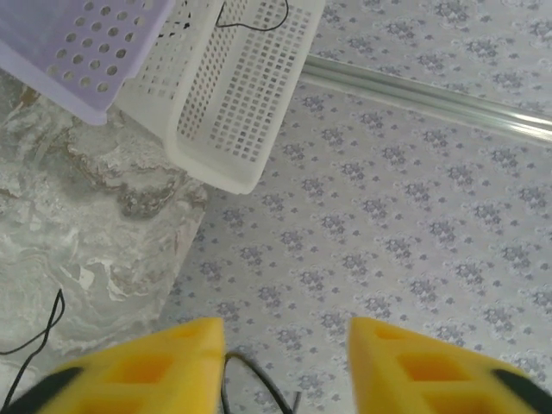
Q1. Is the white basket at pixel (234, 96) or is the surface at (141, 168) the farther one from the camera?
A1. My answer is the white basket at pixel (234, 96).

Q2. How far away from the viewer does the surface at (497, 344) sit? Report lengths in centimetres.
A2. 57.4 centimetres or so.

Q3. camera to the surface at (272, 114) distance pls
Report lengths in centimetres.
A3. Around 51.4 centimetres.

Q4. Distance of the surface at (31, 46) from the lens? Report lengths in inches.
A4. 9.7 inches from the camera.

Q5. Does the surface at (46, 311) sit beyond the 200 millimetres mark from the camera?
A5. Yes.

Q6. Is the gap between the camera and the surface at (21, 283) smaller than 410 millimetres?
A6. Yes.

